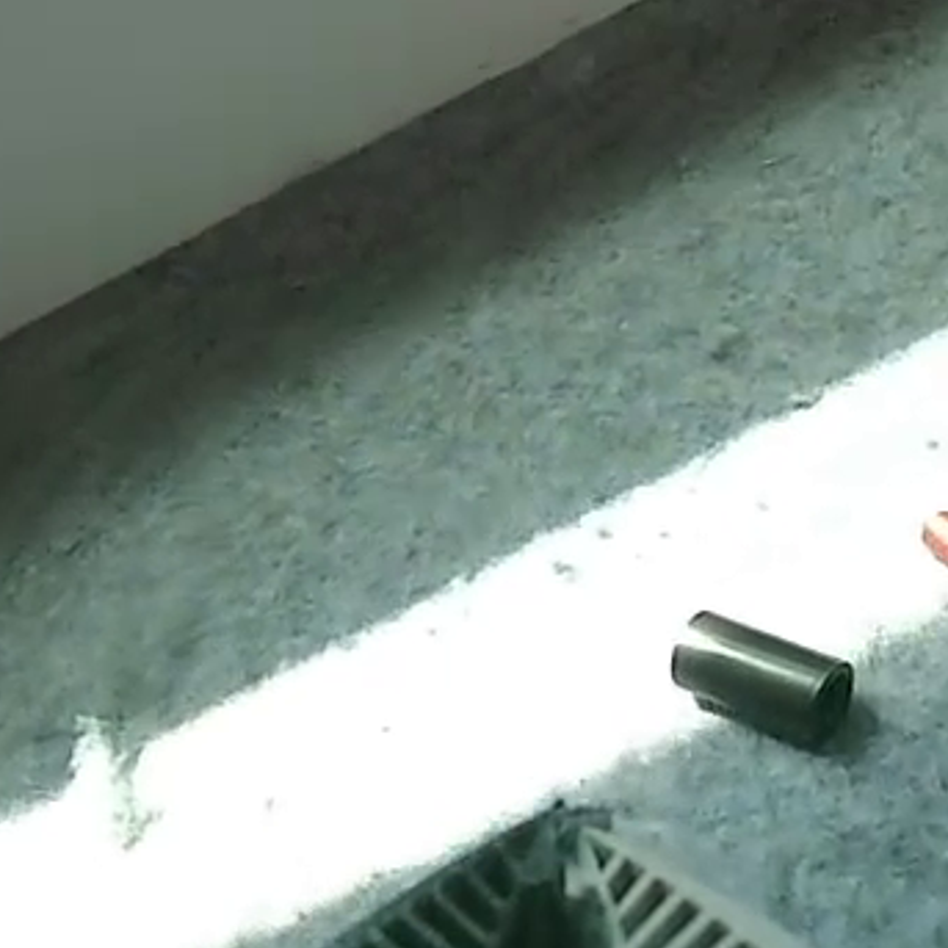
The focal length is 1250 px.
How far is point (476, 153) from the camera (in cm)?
41.4
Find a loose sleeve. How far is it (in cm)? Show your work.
Location: (761, 675)
Endpoints: (673, 650), (847, 713)
Apparent size = √((847 - 673)² + (713 - 650)²) = 185 px
Real size ≈ 3.8 cm
Depth = focal length · real size / apparent size = 1250 · 3.8 / 185 = 25.7 cm
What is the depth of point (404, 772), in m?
0.281
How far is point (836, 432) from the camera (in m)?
0.299
